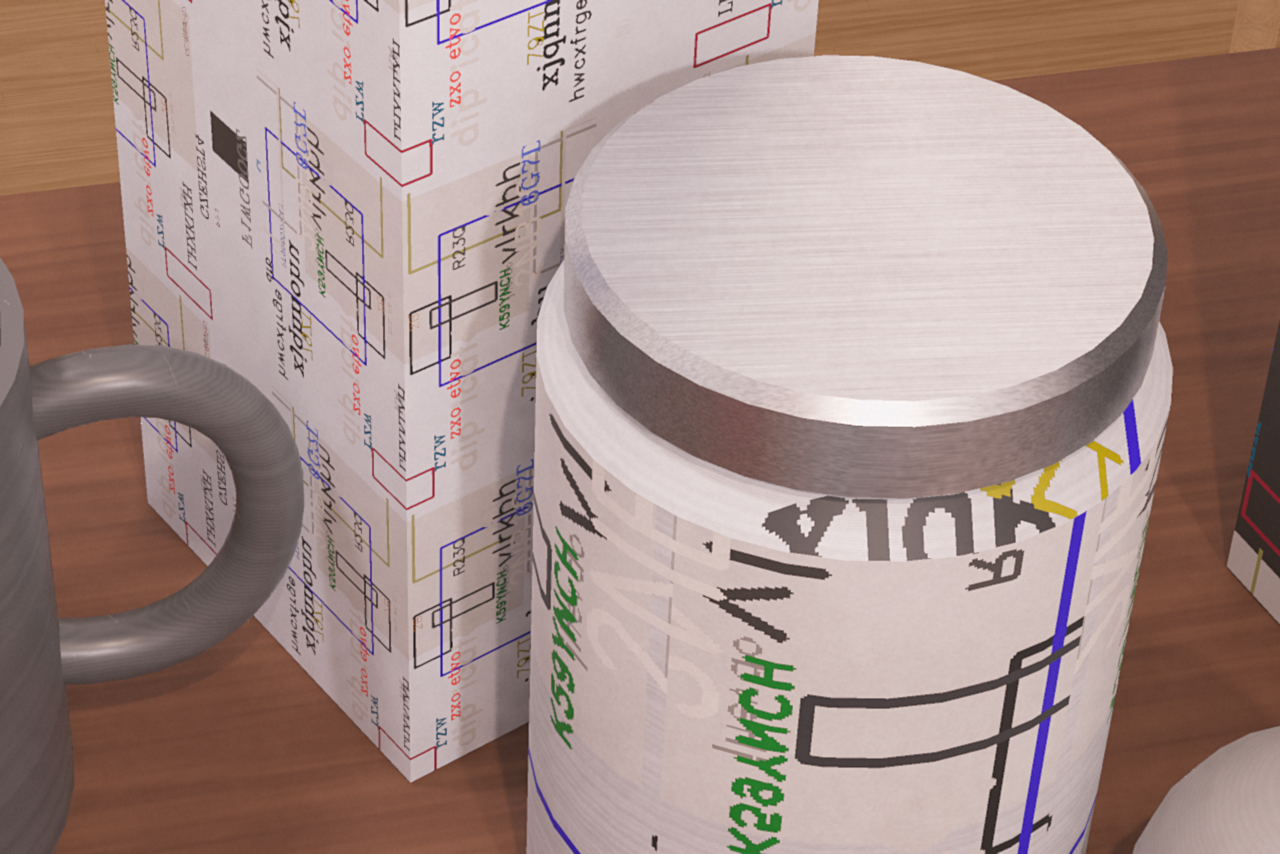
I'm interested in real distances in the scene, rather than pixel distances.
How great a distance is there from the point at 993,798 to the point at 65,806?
14.4 cm

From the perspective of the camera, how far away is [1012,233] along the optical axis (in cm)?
38.8

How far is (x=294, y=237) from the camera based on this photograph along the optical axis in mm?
439

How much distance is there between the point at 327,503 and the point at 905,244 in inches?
4.56

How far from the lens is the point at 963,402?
1.195ft

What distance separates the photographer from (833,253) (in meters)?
0.38

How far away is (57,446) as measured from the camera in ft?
1.76

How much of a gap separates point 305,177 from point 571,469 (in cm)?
6.6

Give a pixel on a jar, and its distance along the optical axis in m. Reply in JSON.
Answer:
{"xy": [840, 469], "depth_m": 0.367}

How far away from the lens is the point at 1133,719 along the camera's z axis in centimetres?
49.6

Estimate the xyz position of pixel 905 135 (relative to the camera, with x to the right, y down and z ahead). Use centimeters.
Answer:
(3.3, -3.7, 40.3)

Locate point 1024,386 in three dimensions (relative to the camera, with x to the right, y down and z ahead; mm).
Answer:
(44, -5, 366)

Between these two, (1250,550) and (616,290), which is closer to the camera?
(616,290)

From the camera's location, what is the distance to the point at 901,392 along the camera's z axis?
1.195 ft

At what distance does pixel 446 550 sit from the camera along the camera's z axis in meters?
0.45

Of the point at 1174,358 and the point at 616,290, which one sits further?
the point at 1174,358

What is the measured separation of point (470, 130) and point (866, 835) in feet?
0.34

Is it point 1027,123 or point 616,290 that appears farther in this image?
point 1027,123
